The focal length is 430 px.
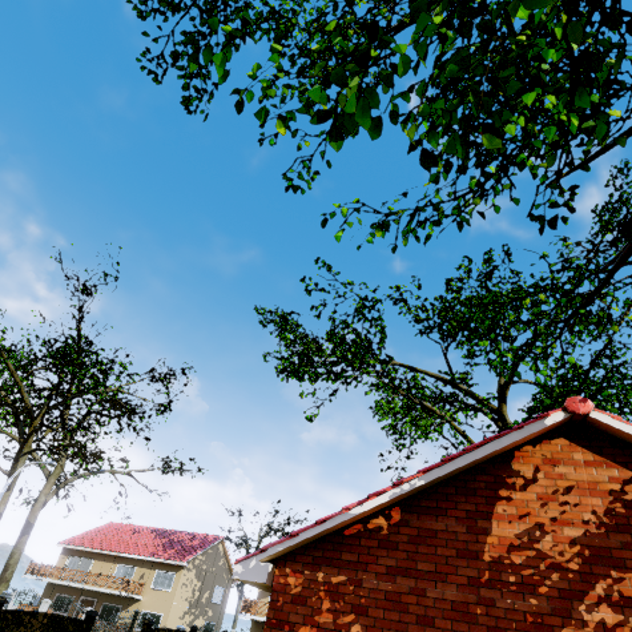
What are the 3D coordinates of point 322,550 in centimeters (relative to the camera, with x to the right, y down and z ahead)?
(12, 403, 690)

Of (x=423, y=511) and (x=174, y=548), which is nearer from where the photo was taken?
(x=423, y=511)

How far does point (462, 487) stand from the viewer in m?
7.00

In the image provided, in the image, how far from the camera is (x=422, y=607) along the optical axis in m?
6.00

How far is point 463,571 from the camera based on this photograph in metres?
6.18

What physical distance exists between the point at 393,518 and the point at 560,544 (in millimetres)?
2569

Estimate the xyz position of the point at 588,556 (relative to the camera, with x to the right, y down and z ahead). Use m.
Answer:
(4.07, 3.61, 5.90)

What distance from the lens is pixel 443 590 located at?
608cm

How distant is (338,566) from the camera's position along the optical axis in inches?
263

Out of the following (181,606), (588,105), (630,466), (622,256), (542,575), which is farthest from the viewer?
(181,606)

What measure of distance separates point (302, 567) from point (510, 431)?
425 cm

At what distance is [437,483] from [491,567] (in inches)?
58.9

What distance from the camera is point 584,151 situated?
20.8 feet

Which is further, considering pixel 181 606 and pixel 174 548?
pixel 174 548

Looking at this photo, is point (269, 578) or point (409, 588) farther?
point (269, 578)

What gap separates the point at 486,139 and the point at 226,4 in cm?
696

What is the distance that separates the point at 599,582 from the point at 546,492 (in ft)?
4.46

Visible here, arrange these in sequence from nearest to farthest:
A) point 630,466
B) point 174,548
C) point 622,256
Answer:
point 630,466, point 622,256, point 174,548

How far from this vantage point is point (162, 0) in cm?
774

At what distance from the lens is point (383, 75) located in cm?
363

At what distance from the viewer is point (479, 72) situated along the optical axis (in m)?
4.86

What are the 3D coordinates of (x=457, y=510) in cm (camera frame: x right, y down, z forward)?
(237, 329, 678)

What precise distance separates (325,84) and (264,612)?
3654cm
